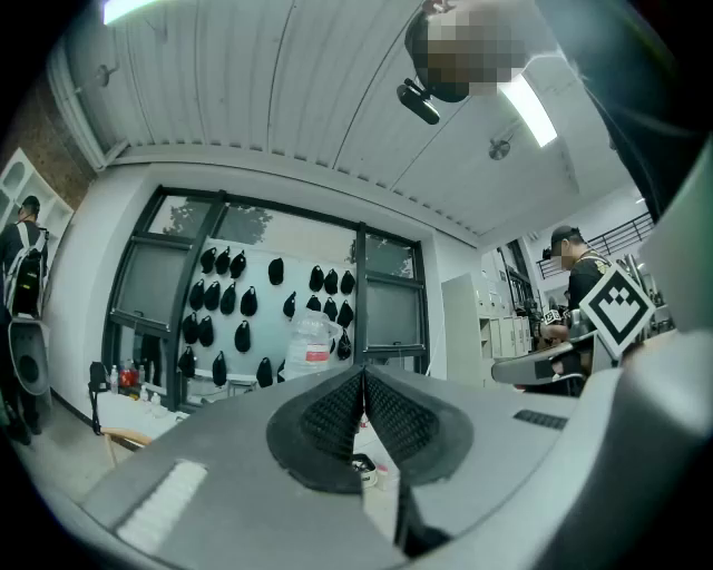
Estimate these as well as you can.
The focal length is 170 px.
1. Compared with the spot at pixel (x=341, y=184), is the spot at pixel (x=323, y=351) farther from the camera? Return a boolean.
false
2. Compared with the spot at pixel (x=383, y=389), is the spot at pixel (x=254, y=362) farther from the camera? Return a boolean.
true
